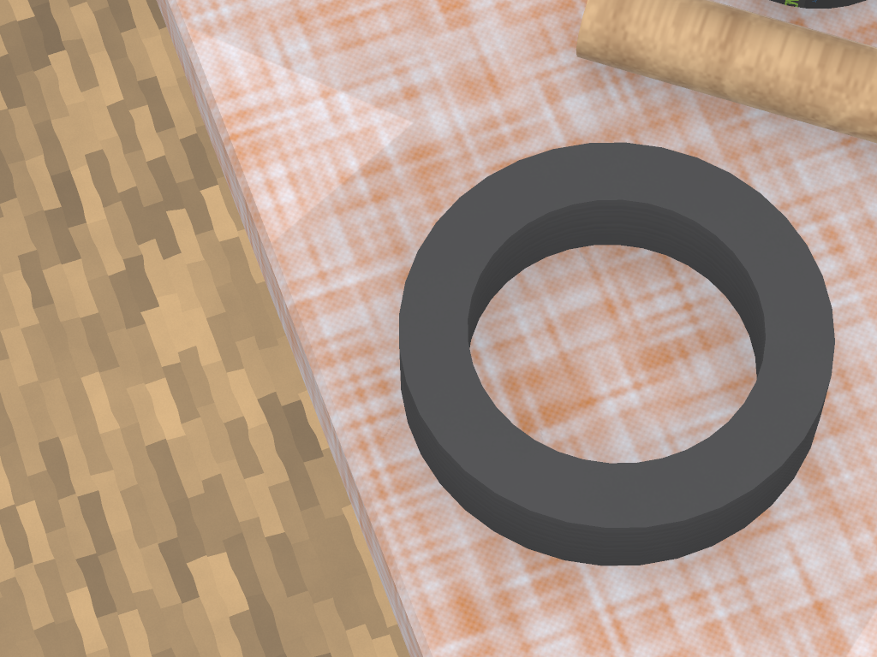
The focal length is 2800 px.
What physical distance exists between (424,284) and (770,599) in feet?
0.390

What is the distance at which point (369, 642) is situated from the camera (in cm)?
143.5

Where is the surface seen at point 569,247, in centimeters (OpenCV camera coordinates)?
(3.5, -2.2, 75.1)

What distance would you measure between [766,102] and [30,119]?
887 mm

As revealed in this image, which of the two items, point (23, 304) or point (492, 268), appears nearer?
point (492, 268)

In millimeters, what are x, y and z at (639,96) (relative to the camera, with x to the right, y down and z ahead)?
(56, -64, 775)

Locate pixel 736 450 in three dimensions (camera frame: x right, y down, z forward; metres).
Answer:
(0.074, 0.030, 0.698)

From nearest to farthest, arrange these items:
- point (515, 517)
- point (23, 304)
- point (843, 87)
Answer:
point (515, 517) → point (843, 87) → point (23, 304)

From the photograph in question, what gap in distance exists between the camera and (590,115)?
2.532 feet

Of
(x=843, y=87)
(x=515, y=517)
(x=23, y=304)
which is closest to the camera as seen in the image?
(x=515, y=517)

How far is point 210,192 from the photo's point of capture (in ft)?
5.116

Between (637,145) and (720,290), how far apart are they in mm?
45

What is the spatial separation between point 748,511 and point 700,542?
0.015 metres

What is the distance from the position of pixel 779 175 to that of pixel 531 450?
11.9 cm

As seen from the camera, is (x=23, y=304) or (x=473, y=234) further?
(x=23, y=304)

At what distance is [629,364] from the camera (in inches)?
28.98

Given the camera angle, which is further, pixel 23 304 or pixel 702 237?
pixel 23 304

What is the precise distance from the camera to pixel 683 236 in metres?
0.738

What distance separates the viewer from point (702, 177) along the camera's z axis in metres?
0.734

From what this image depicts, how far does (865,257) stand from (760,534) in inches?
3.42

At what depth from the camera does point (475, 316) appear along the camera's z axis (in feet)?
2.411

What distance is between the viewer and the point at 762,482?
27.35 inches

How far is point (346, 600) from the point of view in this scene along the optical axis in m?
1.445
